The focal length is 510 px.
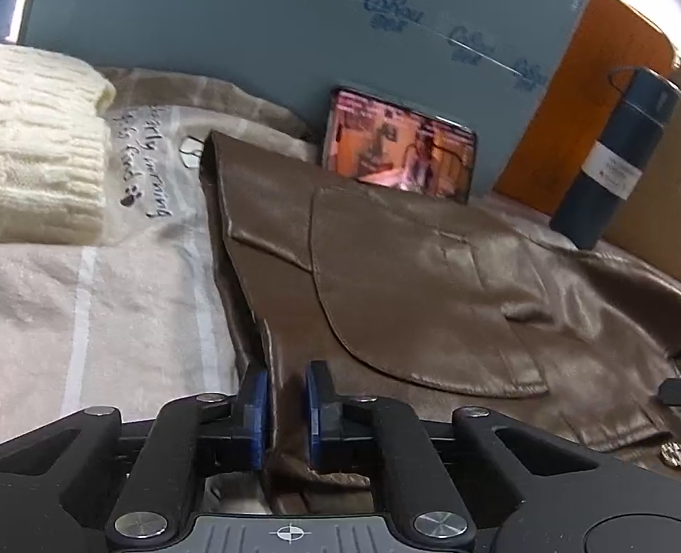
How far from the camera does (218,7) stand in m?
0.287

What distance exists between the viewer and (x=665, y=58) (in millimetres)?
462

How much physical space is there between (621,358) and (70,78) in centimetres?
36.8

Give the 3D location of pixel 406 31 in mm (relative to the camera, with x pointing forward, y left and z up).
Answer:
(353, -53, 184)

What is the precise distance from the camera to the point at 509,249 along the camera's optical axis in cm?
32.2

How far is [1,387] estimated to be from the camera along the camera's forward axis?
0.392 ft

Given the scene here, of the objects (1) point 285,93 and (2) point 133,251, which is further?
(1) point 285,93

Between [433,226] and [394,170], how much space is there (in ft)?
0.362

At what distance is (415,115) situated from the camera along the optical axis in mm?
395

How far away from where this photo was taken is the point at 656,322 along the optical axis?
0.354 metres

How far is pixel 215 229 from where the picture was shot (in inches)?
8.48

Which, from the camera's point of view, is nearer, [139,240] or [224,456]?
[224,456]

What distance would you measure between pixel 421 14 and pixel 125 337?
1.047ft

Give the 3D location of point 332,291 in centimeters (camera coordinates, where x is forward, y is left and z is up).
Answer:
(20.8, 0.3, -0.6)

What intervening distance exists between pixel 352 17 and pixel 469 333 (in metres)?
0.236

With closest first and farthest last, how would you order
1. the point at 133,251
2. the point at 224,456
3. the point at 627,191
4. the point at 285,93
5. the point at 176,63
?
1. the point at 224,456
2. the point at 133,251
3. the point at 176,63
4. the point at 285,93
5. the point at 627,191

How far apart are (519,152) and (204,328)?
0.461 meters

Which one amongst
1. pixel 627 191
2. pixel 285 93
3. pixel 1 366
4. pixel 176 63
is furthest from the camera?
pixel 627 191

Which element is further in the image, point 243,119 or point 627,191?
point 627,191

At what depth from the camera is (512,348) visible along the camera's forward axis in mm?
245

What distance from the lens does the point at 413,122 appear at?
394mm

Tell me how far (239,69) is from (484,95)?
0.223 m

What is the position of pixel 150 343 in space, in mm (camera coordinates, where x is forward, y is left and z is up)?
(161, 63, -23)
